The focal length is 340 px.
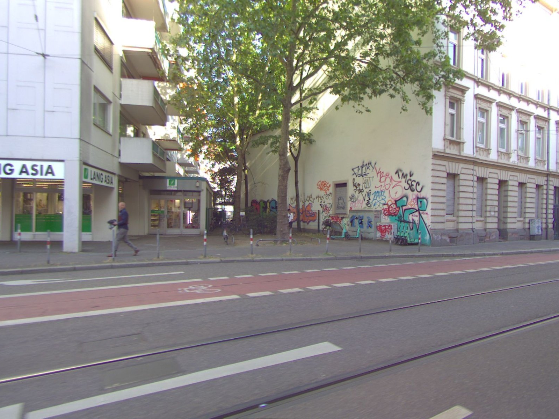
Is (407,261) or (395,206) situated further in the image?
(395,206)

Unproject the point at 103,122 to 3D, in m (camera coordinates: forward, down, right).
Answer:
(15.51, -3.82, -8.07)

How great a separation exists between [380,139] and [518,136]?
1009 centimetres

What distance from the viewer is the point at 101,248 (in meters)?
12.8

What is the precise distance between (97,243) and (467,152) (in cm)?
1880

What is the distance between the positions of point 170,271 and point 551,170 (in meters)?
26.1

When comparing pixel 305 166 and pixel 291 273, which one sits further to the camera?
pixel 305 166

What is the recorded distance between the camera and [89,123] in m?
13.1

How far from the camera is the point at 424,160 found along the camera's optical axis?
17081mm

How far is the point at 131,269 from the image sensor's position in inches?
363

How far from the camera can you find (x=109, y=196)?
53.3 feet

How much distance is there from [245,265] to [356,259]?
4.04 meters

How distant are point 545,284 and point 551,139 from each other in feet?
71.4

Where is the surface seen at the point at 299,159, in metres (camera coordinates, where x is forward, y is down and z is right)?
(25.84, -3.62, 1.49)

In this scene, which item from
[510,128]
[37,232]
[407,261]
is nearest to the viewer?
[407,261]

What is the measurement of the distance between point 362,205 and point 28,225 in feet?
56.9

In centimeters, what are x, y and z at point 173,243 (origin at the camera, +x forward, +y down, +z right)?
(1511, 144, -469)

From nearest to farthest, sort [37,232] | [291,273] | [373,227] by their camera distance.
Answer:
[291,273] → [37,232] → [373,227]

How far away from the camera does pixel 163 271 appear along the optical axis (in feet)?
29.6

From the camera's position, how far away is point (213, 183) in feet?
120

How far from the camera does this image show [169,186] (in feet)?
67.8

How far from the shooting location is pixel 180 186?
20.9 metres

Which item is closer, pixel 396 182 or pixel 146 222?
pixel 396 182
